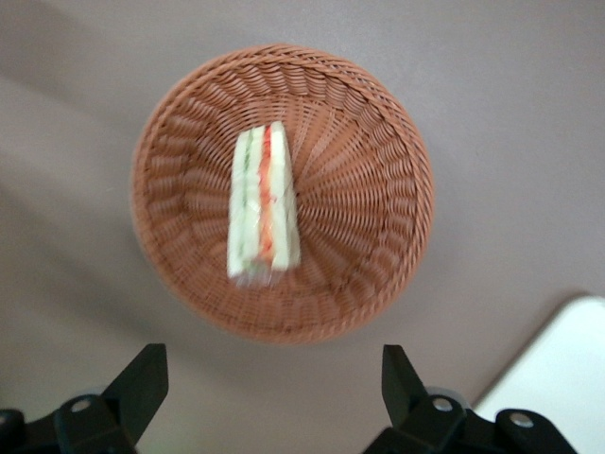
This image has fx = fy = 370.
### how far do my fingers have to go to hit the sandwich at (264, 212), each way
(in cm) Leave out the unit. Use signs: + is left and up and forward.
2.1, 4.4, 15.1

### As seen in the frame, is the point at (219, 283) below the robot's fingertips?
no

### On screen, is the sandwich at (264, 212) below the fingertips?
no

